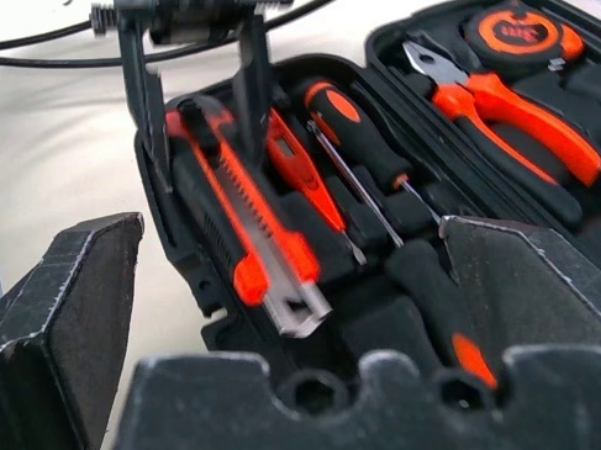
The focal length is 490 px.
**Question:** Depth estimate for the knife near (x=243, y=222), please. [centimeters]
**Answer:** 19.8

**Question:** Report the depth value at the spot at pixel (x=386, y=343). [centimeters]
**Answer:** 19.7

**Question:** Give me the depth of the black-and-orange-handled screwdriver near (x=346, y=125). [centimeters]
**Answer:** 26.5

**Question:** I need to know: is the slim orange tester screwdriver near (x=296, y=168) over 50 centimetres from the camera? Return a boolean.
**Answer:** False

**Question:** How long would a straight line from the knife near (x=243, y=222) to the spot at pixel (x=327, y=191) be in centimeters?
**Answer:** 6.0

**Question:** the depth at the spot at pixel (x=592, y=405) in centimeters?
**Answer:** 4.9

